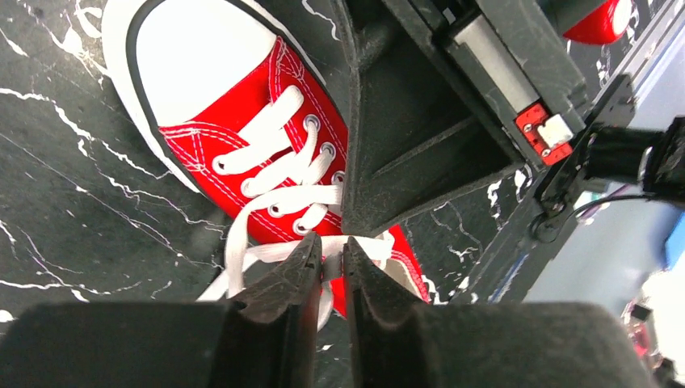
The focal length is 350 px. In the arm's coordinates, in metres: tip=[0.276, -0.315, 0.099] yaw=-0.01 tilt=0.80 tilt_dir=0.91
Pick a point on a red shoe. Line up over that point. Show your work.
Red shoe: pixel (600, 30)
Going straight down, the gripper lands at: (303, 221)
Error right in the picture: about 0.226 m
Error up in the picture: about 0.105 m
Picture right, in the arm's axes = (cos(yaw), sin(yaw)) = (cos(-0.01), sin(-0.01)) = (1.000, -0.010)
Picture up, in the arm's axes = (-sin(yaw), cos(yaw)) = (0.010, 1.000)
Move = error right * picture right + error up * picture up = 0.226 * (1.000, -0.010) + 0.105 * (0.010, 1.000) = (0.227, 0.103) m
Goal = tip + move = (0.276, -0.315) + (0.227, 0.103) = (0.503, -0.212) m
Length of the move = sqrt(0.227^2 + 0.103^2) = 0.249 m
Already lined up (within 0.02 m)? 0.249 >= 0.02, so no
